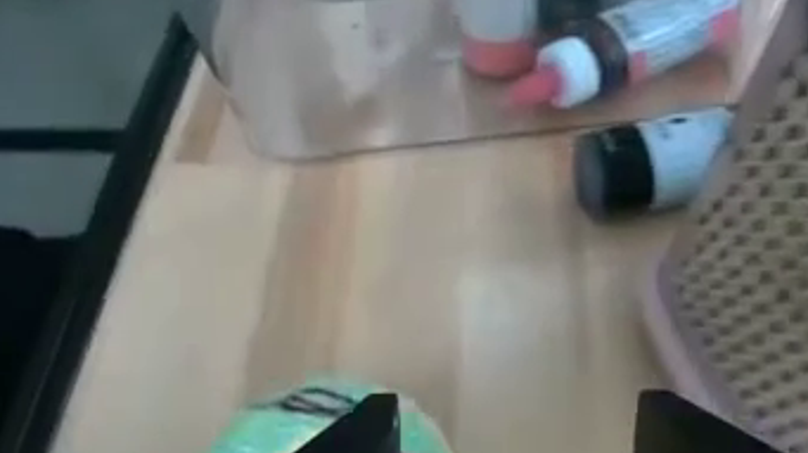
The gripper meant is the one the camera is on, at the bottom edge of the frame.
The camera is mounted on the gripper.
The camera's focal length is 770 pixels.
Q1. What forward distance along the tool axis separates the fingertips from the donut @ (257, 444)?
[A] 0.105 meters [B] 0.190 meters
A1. A

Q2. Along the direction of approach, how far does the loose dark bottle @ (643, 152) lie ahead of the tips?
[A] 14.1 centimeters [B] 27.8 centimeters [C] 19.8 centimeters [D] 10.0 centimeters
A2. C

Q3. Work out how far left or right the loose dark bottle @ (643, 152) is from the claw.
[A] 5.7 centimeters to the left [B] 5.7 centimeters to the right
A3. B

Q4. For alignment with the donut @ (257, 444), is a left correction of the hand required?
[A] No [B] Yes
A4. B

